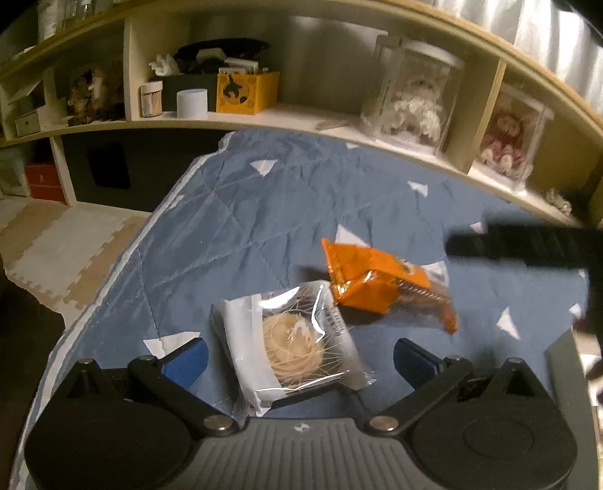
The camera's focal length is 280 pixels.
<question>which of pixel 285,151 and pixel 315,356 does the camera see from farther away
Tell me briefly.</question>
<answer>Looks like pixel 285,151.</answer>
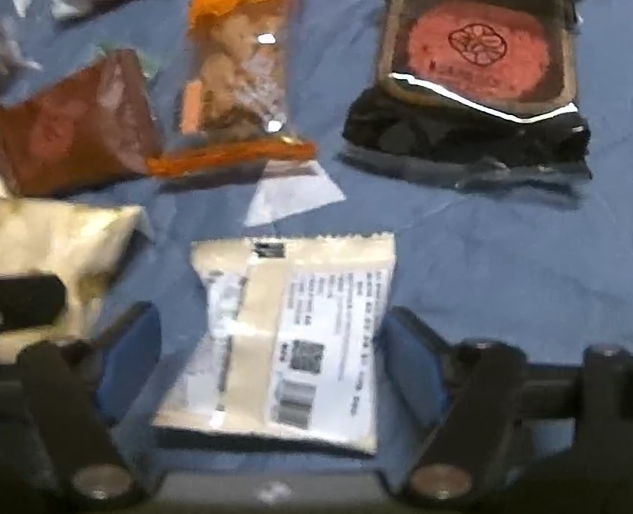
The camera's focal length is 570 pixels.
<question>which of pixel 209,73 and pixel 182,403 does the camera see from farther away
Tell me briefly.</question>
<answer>Looks like pixel 209,73.</answer>
